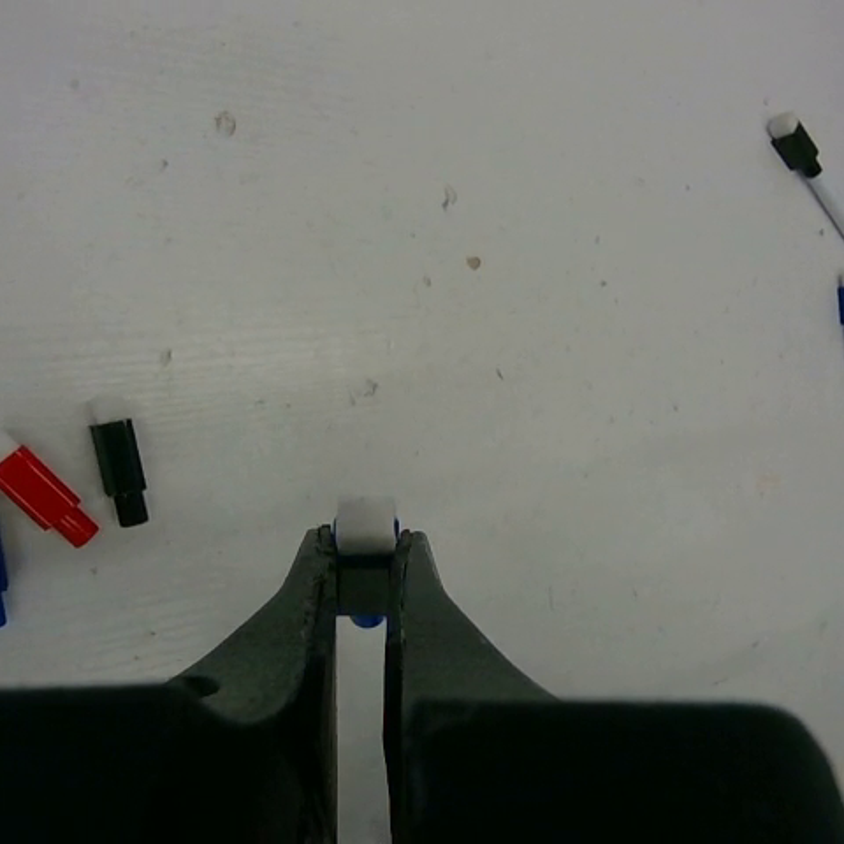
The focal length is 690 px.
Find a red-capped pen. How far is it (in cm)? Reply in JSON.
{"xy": [18, 473], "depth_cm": 19.5}
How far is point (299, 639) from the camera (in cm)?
9.0
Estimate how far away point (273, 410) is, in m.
0.242
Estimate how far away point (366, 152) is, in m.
0.258
